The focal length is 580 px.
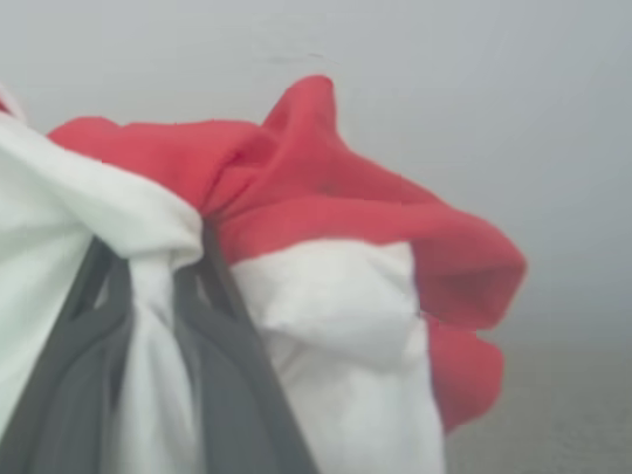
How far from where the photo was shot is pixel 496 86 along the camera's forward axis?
18.95 inches

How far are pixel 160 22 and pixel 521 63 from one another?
280 mm

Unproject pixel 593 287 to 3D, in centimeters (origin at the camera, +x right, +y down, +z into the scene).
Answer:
(24.3, 4.3, 58.8)

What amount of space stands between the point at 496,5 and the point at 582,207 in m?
0.194

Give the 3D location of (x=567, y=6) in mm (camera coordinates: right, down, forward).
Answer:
(178, -168, 452)

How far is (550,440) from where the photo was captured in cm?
37.9

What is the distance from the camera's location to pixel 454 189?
1.732 ft

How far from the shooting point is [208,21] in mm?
440

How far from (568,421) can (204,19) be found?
1.217 feet

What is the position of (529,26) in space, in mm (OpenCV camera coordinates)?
(155, -157, 458)

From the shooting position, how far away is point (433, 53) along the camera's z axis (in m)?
0.465

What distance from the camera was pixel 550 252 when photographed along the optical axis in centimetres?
56.5

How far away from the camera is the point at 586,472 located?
1.189 feet

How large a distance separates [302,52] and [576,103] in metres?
0.215

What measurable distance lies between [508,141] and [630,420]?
21.9cm

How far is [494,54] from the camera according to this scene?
1.535 ft

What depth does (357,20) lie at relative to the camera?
0.448m

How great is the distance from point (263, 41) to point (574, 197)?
29.1 cm
